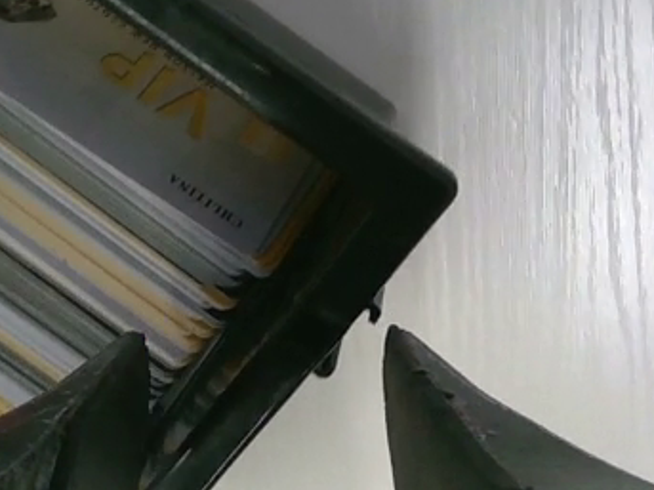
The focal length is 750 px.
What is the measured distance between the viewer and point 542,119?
18.6 cm

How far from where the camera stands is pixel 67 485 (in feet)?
0.295

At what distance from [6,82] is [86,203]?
1.14 inches

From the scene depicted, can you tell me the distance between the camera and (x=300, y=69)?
12.2 centimetres

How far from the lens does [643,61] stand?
178 mm

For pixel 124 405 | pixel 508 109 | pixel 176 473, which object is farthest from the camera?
pixel 508 109

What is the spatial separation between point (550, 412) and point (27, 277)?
145 millimetres

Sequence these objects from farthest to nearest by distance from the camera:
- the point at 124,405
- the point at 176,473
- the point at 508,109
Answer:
the point at 508,109, the point at 176,473, the point at 124,405

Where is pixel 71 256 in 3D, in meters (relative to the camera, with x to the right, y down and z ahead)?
(-0.056, 0.002, 0.161)

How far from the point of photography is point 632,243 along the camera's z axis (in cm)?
19.4

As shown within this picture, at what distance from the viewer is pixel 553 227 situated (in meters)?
0.195

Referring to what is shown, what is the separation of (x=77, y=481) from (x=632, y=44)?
153 millimetres

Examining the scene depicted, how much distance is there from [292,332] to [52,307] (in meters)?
0.065

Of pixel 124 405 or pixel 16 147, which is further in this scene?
pixel 16 147

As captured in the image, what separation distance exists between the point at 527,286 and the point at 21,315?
0.128 metres

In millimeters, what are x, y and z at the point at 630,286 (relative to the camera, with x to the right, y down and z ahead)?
(78, 11, 198)

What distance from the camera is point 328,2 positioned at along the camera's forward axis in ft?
0.599

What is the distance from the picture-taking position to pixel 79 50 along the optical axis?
15.5 cm

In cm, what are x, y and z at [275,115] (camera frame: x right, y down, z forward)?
(-0.9, -2.2, 12.4)

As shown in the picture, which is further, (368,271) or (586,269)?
(586,269)

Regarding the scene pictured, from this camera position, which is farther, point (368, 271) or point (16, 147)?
point (16, 147)

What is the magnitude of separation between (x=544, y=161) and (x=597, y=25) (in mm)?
34

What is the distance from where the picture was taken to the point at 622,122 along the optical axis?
18.3 cm
